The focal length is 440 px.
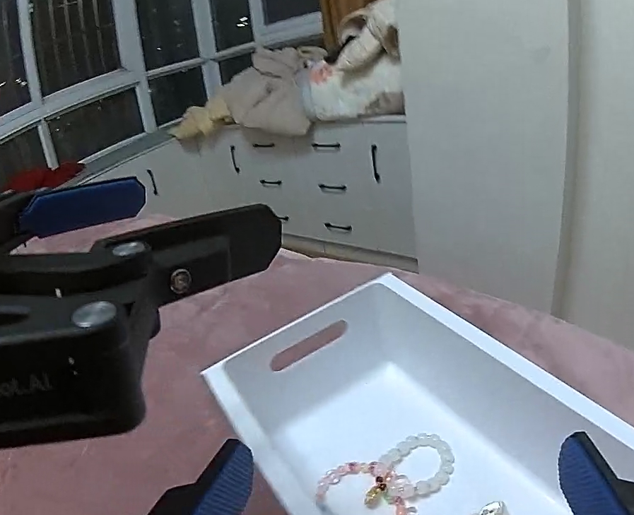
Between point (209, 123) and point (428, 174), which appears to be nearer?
point (428, 174)

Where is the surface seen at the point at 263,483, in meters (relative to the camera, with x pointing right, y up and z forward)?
(-0.051, -0.185, 0.327)

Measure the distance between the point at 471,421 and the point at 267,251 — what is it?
283 mm

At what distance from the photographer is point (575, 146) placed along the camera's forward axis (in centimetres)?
82.0

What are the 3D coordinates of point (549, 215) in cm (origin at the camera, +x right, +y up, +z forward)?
(49.8, 10.4, 85.0)

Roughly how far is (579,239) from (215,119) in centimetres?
158.0

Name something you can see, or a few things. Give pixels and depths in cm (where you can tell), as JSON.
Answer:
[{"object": "windows", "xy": [55, 42]}, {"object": "tray", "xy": [550, 388], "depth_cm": 23.2}, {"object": "white bin", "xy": [408, 388], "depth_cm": 38.8}]

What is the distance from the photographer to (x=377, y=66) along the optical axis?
129.8 centimetres

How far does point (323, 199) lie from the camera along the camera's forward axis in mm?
1751

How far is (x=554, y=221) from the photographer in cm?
84.8

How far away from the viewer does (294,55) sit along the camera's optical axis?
1880mm

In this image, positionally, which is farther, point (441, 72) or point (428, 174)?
point (428, 174)

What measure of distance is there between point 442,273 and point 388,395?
2.594 ft

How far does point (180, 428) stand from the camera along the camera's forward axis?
1.333 ft

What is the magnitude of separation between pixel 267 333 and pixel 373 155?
3.636ft

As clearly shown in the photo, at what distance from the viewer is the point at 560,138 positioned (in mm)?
761

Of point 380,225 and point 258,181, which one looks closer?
point 380,225

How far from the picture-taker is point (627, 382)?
1.030ft
